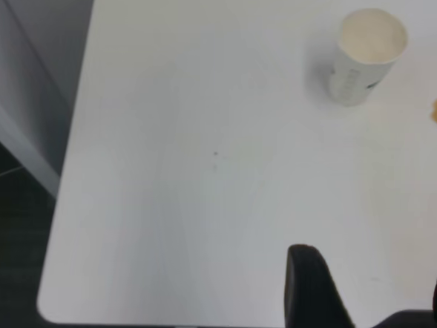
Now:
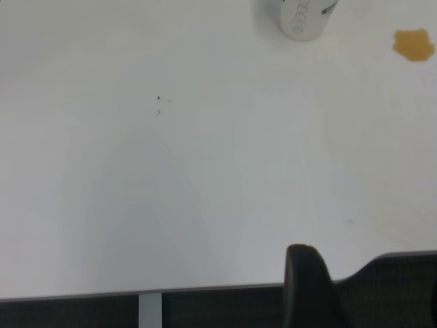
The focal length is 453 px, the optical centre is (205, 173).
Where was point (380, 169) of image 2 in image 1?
[410, 234]
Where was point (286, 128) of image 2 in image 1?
[328, 189]
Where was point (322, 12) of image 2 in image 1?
[367, 87]
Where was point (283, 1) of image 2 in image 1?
[333, 74]
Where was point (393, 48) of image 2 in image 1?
[430, 117]
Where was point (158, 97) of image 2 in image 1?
[214, 153]
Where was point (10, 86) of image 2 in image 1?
[91, 135]
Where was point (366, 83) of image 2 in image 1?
[404, 150]
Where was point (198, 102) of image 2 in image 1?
[250, 159]
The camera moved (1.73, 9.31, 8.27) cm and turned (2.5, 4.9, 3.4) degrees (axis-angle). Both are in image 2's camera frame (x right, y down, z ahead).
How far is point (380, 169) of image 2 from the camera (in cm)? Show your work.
Same point in image 1: (410, 234)
Lens distortion: small
With the camera's turn undone = (410, 234) rotated by (-2.5, -4.9, -3.4) degrees = (370, 241)
Shift in y = 241 - 169 = 72 px
Pixels from centre = 241 - 173 = 68 px
Depth = (focal length · move down - pixels from centre · move ahead) / shift = (453 · 9.31 - 68 · 8.27) / 72 = (4217.43 - 562.36) / 72 = 3655.07 / 72 = 50.8 cm
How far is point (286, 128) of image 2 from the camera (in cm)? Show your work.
Same point in image 1: (328, 189)
Lens distortion: small
With the camera's turn undone = (328, 189) rotated by (-2.5, -4.9, -3.4) degrees = (289, 202)
Shift in y = 202 - 128 = 74 px
Pixels from centre = 202 - 173 = 29 px
Depth = (focal length · move down - pixels from centre · move ahead) / shift = (453 · 9.31 - 29 · 8.27) / 74 = (4217.43 - 239.83) / 74 = 3977.6 / 74 = 53.8 cm
